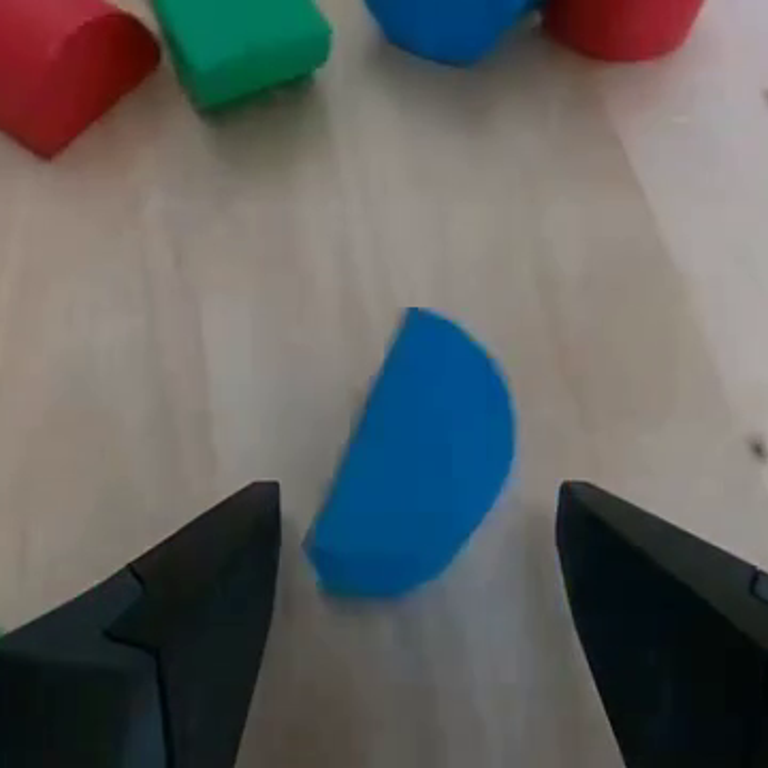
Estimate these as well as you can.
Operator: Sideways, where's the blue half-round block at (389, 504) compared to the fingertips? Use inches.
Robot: 0.2 inches to the left.
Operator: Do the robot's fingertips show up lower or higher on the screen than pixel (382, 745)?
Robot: Higher.
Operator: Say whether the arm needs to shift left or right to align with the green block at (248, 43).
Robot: Left.
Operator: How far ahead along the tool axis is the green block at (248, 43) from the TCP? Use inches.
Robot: Approx. 2.2 inches.
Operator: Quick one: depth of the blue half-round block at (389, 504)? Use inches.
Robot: Approx. 4.1 inches.
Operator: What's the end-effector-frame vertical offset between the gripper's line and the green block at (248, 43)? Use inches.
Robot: 2.8 inches up.
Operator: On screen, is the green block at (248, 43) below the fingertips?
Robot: No.
